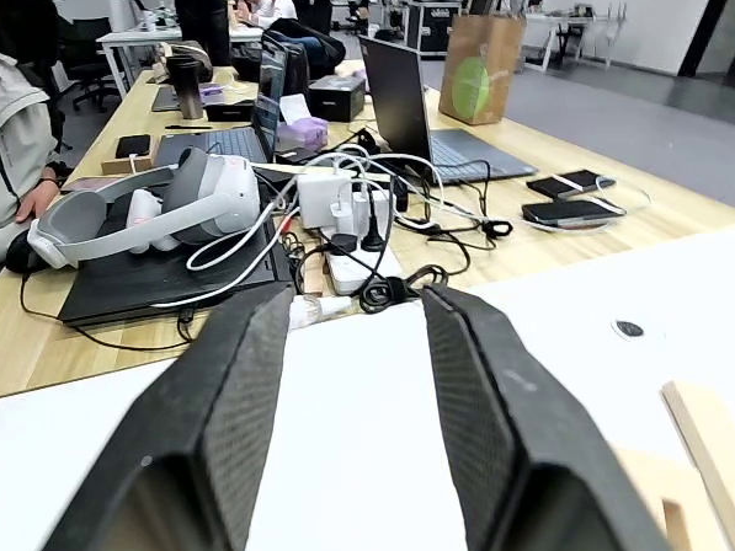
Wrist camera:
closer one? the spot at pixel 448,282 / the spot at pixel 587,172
I'd say the spot at pixel 448,282.
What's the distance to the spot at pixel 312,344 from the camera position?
40.0 centimetres, roughly.
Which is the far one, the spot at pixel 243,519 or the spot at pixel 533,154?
The spot at pixel 533,154 is the more distant one.
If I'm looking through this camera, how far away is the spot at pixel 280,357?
Approximately 8.9 centimetres.
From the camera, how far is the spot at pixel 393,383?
Around 36.5 centimetres.
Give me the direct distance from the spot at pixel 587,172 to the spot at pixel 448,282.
They're about 51.6 centimetres apart.
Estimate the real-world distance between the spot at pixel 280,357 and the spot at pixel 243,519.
Around 3.4 centimetres, point to point.
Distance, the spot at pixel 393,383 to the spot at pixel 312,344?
~9.8 centimetres
